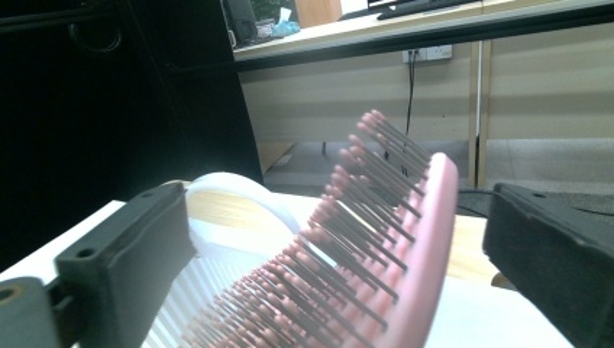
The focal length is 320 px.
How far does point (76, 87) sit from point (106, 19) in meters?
0.304

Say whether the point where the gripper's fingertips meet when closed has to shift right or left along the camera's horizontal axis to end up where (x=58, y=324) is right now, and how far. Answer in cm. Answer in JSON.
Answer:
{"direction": "left", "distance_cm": 5.0}

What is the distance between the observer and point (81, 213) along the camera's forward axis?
1247 mm

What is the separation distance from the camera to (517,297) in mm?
214

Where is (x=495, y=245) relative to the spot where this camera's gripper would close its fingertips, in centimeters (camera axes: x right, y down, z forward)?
(4.3, 1.3, -2.6)

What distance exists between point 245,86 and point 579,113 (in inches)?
53.86

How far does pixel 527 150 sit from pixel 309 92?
3.529 ft

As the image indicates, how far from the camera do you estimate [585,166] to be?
4.291 feet

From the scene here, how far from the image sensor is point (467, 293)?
0.737 ft

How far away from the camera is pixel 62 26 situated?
115.0 centimetres

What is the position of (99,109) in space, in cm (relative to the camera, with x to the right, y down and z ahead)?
(-85.1, -26.1, 128.3)

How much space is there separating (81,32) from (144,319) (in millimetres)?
1528

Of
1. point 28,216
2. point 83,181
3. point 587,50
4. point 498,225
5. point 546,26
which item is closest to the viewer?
point 498,225

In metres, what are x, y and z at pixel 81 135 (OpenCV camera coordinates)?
(-0.885, -0.148, 1.230)

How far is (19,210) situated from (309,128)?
46.23 inches

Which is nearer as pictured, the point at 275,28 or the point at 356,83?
the point at 356,83

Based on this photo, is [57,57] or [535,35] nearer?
[535,35]

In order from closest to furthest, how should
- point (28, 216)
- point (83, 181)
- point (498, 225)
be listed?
point (498, 225), point (28, 216), point (83, 181)

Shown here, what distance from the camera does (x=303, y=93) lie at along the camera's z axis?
58.48 inches

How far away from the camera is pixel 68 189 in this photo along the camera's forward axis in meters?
1.200

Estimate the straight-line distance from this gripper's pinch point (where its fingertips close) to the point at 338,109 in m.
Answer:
1.378

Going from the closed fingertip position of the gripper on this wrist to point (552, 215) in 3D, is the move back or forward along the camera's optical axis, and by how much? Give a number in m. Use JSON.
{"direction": "back", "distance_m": 0.042}

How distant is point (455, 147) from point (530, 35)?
46.5cm

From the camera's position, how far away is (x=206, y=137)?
1411mm

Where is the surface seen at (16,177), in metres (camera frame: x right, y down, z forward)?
(-0.978, 0.015, 1.054)

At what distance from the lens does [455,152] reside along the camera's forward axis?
133.4cm
